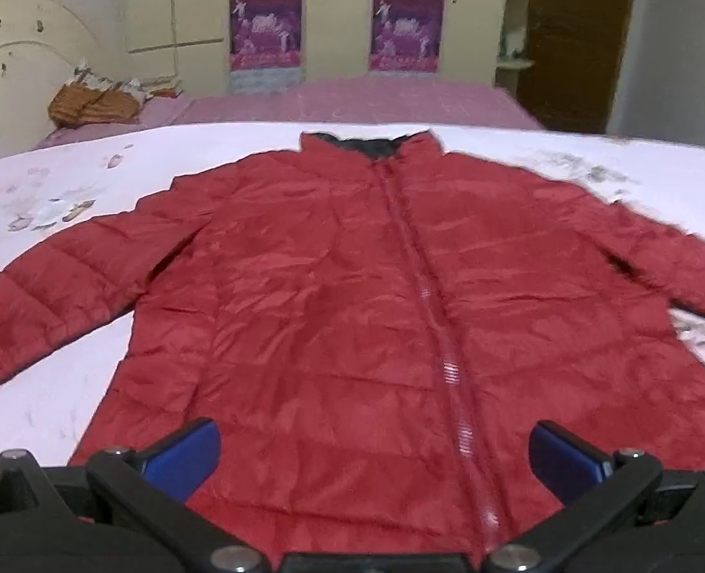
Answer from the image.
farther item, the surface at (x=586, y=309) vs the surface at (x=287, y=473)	The surface at (x=586, y=309)
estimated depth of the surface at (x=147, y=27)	2.08 m
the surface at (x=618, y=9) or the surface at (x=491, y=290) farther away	The surface at (x=618, y=9)
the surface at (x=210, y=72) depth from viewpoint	2.29 m
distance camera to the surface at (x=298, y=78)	2.37 m
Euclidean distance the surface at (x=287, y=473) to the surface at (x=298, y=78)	2.47 m
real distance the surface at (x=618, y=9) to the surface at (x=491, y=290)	3.38 m
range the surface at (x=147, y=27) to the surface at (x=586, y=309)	2.56 m
